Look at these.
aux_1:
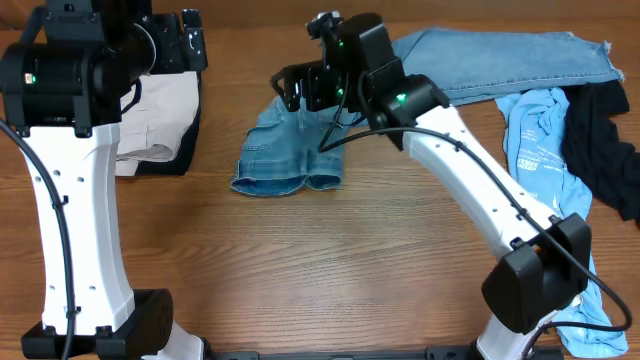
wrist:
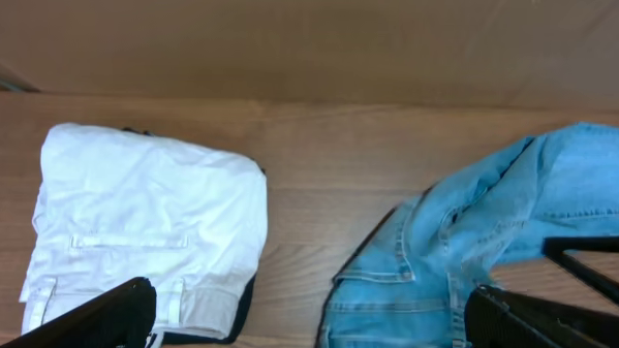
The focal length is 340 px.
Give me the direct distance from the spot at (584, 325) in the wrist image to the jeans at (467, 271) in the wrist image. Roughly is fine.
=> approx 26 cm
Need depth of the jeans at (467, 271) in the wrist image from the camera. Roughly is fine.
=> Somewhere near 41 cm.
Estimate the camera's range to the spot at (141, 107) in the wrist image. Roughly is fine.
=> That's 58 cm.
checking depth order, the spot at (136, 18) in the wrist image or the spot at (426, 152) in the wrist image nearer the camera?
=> The spot at (136, 18) in the wrist image is closer to the camera.
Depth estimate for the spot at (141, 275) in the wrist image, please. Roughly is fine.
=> About 40 cm from the camera.
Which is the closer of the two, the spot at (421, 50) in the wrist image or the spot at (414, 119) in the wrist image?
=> Closer: the spot at (421, 50) in the wrist image
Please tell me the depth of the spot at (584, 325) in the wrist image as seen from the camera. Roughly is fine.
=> About 17 cm.
